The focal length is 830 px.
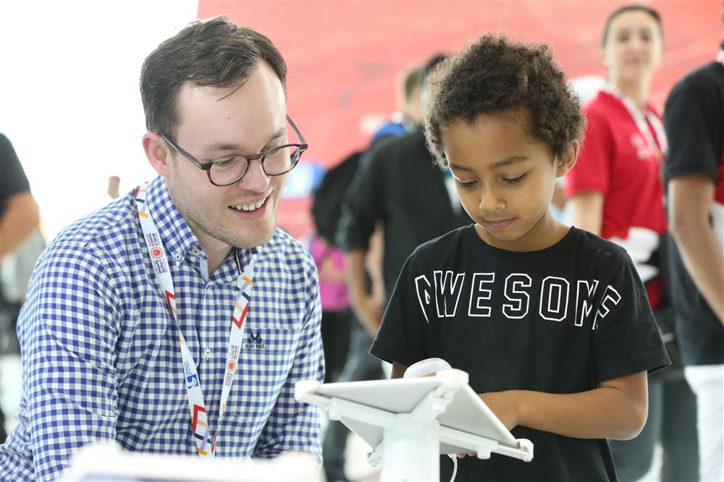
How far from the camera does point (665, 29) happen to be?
3979 millimetres

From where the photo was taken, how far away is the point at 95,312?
138 centimetres

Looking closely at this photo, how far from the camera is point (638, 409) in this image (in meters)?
1.30

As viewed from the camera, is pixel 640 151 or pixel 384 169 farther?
pixel 384 169

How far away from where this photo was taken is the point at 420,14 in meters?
4.60

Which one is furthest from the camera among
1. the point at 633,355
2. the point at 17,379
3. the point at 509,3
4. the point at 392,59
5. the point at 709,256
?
the point at 17,379

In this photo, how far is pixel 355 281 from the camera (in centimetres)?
337

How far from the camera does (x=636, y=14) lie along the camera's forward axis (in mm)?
2795

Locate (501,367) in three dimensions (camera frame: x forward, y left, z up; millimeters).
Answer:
(1351, -226, -205)

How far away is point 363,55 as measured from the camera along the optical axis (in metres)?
4.93

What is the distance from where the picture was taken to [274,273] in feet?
5.51

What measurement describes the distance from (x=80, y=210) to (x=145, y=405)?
1.25m

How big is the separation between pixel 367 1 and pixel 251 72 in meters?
2.83

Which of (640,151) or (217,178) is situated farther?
(640,151)

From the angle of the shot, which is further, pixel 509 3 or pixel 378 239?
pixel 509 3

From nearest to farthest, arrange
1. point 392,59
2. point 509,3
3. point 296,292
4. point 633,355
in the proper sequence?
point 633,355 < point 296,292 < point 509,3 < point 392,59

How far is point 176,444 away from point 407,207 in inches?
65.6

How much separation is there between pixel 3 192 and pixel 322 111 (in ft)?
9.99

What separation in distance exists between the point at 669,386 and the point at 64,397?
1908 millimetres

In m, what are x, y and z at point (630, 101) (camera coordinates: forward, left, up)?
(2.64, -0.85, 0.44)

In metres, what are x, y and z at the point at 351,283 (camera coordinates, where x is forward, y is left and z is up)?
(3.38, 0.04, -0.17)

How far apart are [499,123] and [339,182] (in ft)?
8.38

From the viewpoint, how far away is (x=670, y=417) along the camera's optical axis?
2570 mm
